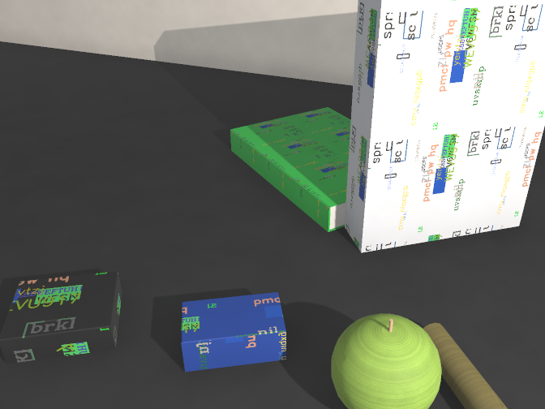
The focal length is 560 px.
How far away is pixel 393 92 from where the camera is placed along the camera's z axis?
0.500 m

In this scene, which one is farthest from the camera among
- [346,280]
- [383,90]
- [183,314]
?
[346,280]

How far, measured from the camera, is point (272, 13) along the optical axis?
1.030 m

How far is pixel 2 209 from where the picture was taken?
2.219ft

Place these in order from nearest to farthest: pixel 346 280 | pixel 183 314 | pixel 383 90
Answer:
pixel 183 314, pixel 383 90, pixel 346 280

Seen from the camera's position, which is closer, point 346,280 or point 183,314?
point 183,314

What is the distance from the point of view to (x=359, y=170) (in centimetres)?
55.8

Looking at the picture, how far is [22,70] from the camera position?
1.129 metres

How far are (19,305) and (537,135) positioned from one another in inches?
20.50

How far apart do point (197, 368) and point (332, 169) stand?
317 millimetres

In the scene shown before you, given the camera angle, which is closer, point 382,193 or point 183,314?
point 183,314

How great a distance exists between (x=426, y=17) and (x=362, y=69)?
0.074 m

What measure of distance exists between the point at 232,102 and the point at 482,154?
0.512m

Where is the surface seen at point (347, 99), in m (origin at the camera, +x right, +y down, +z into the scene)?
(0.132, -0.185, 0.977)

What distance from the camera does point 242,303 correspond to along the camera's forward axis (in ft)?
1.560

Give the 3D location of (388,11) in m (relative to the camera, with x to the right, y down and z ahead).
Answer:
(0.097, -0.161, 0.461)

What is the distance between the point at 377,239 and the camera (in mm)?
584

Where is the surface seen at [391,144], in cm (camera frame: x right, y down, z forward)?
(11.3, -5.7, 52.8)

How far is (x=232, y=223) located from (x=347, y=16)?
0.520m

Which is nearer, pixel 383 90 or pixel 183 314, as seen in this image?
pixel 183 314

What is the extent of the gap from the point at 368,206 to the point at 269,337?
182mm

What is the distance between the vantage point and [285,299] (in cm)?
52.8

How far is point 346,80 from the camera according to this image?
1.039m
